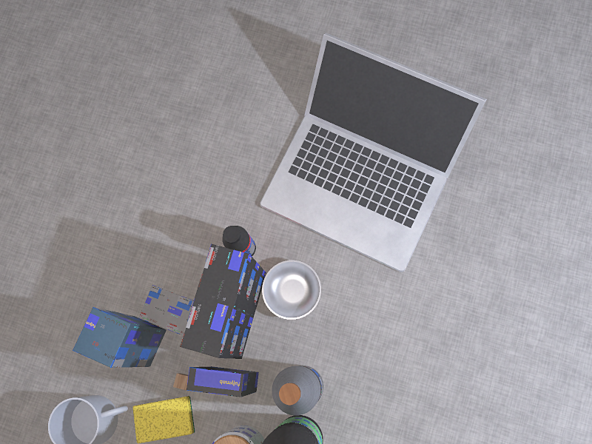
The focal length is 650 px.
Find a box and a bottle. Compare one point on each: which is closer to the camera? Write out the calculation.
Box: at (224, 304), depth ~ 103.0 cm
Bottle: at (297, 389), depth ~ 92.3 cm
Comparison: 92.3 < 103.0
Answer: bottle
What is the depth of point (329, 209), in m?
1.27
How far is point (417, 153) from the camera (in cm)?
125.8
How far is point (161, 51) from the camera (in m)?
1.38
